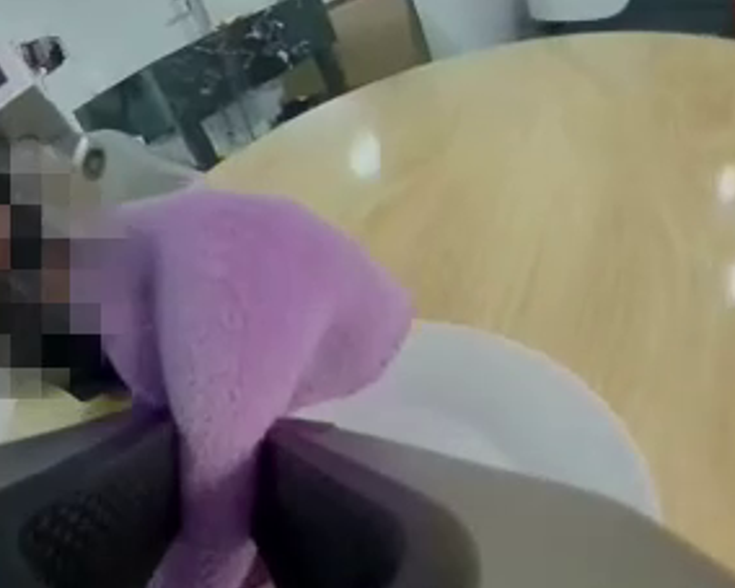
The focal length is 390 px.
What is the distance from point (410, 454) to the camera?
8.9 cm

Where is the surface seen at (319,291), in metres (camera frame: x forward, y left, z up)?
(0.110, 0.013, 0.001)

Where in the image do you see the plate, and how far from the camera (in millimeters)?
(524, 415), 121 millimeters

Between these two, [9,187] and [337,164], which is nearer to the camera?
[9,187]

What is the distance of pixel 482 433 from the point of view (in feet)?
0.408

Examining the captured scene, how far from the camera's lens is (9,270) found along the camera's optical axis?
97 millimetres

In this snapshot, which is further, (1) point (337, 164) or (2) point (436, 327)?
(1) point (337, 164)

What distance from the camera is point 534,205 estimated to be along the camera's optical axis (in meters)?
0.198

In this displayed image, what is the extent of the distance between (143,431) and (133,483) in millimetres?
13

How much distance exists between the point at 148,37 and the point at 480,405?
3.252m

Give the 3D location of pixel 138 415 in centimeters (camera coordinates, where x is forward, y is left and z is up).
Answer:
(8.9, 5.6, -3.4)

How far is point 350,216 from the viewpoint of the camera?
0.757ft

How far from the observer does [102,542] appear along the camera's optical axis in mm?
68

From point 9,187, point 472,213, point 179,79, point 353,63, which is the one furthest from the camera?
point 353,63

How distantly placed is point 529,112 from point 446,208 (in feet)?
0.382

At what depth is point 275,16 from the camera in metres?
0.697

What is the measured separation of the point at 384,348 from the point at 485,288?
6.4 cm

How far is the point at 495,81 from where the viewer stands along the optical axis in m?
0.320
